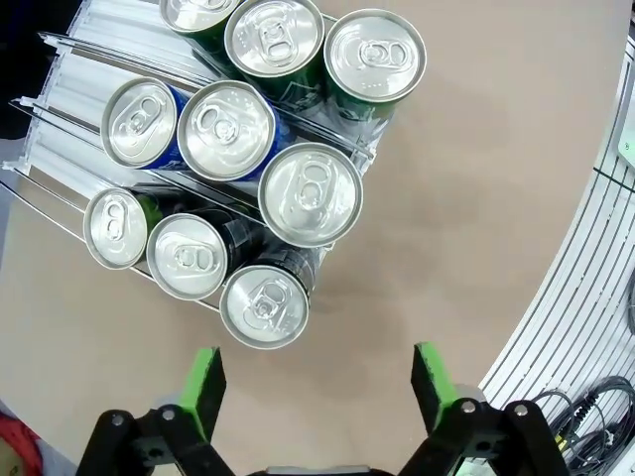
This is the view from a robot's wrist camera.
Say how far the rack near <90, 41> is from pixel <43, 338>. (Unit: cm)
37.0

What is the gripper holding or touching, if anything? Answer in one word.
Nothing

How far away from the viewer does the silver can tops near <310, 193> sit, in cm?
17.3

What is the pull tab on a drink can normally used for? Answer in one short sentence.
It is used to open the can.

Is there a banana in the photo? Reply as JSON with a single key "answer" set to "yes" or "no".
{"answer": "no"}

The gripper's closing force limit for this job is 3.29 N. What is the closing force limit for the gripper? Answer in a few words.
3.29 N

